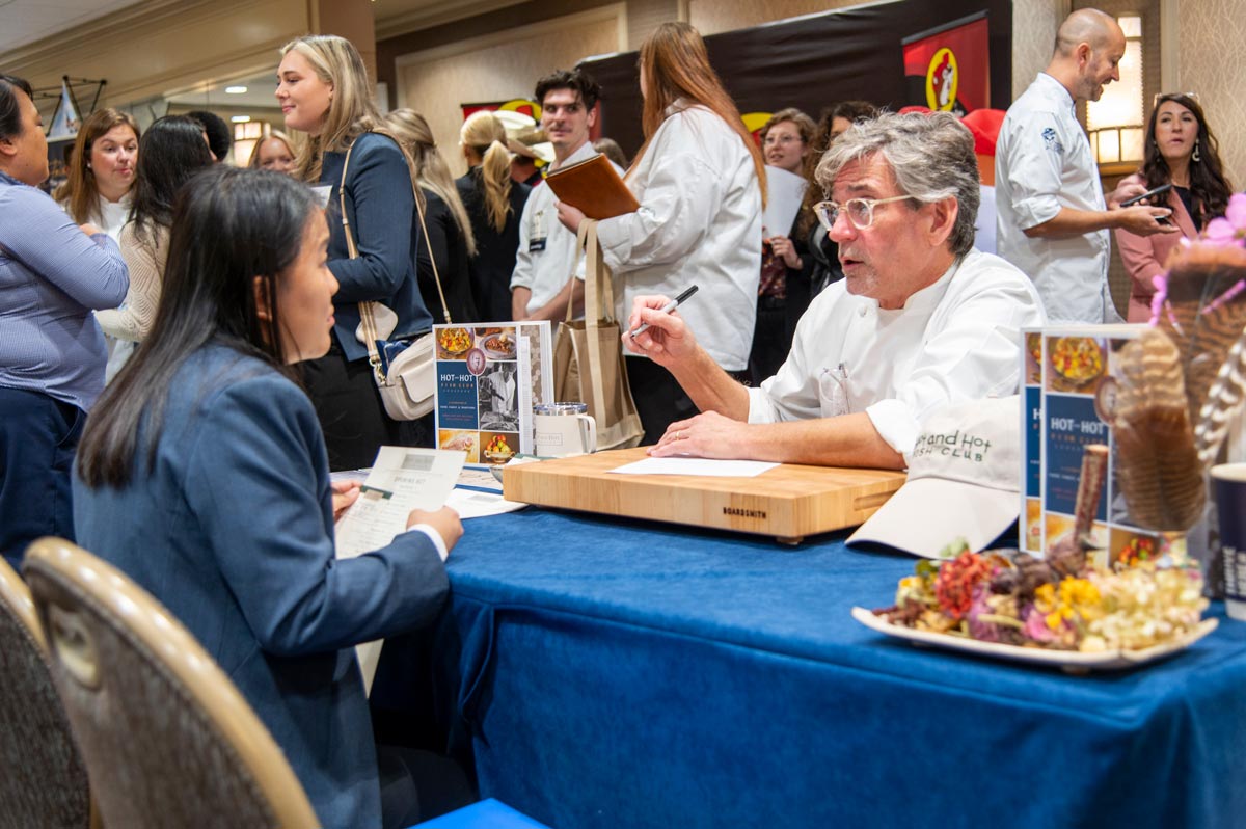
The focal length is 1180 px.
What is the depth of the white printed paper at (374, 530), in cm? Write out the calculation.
Opposite edges: (464, 452), (365, 692)
Real size ≈ 33.3 cm
Size in pixels = sqrt((464 - 365)^2 + (692 - 452)^2) = 260 px
Depth = focal length * real size / size in pixels = 1180 * 33.3 / 260 = 151.1 cm
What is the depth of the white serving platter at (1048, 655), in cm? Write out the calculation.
Opposite edges: (852, 616), (1214, 630)
Real size ≈ 27.8 cm
Size in pixels = sqrt((1214 - 852)^2 + (630 - 616)^2) = 362 px
Depth = focal length * real size / size in pixels = 1180 * 27.8 / 362 = 90.6 cm
